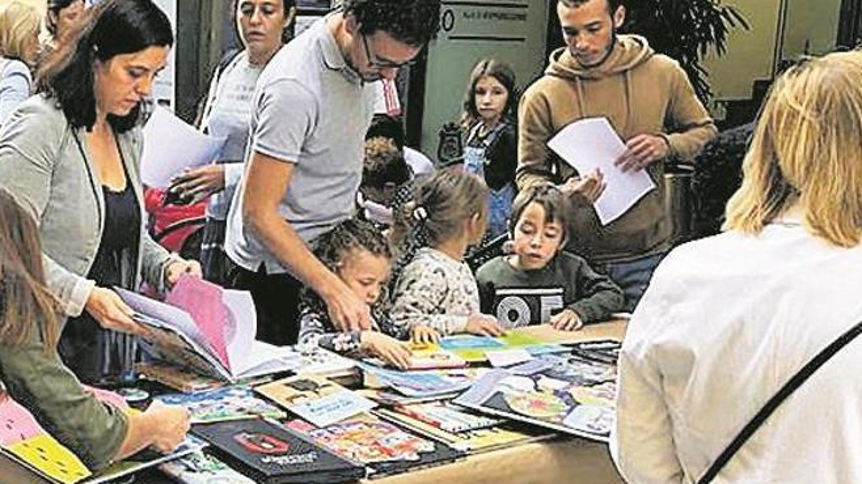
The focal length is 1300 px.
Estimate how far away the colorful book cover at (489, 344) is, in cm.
252.3
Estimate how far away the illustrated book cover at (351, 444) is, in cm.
193.8
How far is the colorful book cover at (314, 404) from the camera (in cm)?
210.0
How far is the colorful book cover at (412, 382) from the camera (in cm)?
225.8
